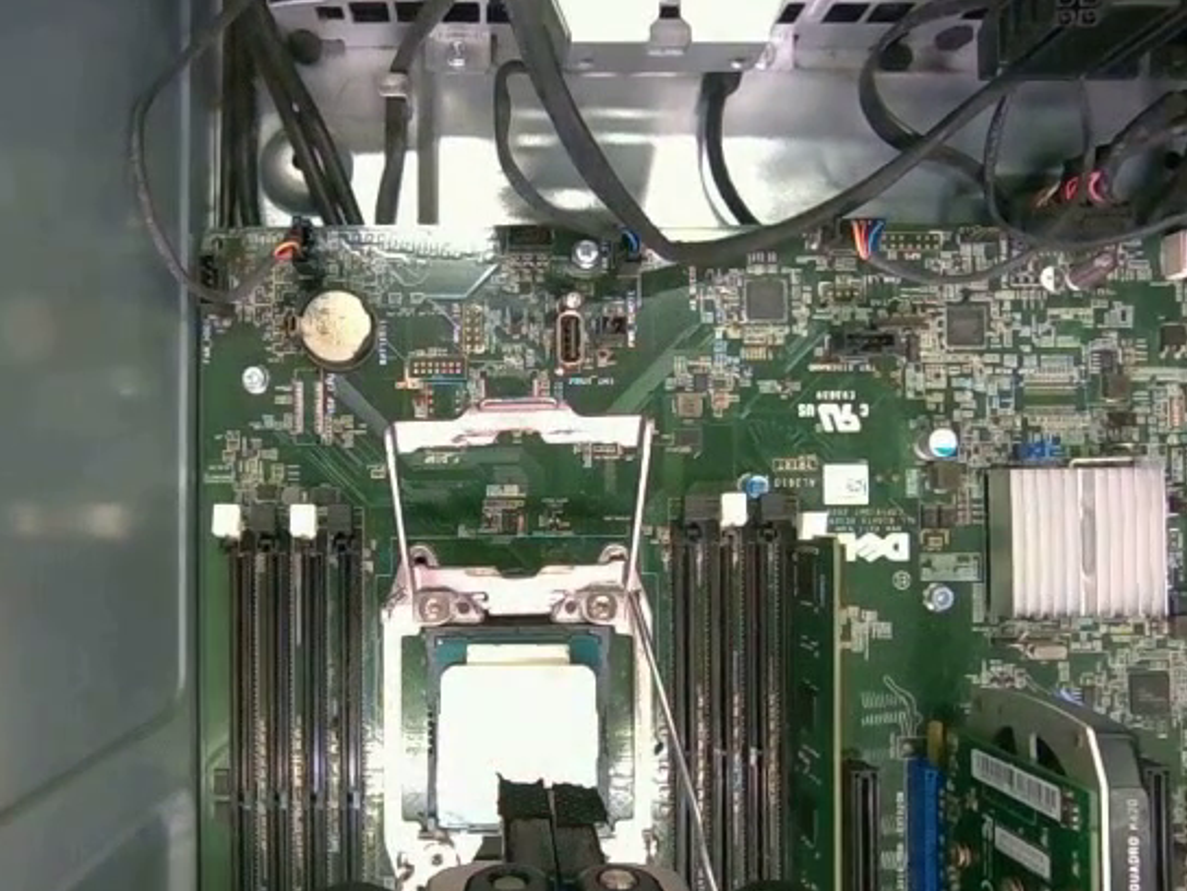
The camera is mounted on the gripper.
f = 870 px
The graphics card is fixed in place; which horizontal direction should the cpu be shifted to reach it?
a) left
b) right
b) right
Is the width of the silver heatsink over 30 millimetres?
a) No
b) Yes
b) Yes
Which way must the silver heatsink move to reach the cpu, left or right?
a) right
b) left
b) left
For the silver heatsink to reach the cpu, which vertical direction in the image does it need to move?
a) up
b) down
b) down
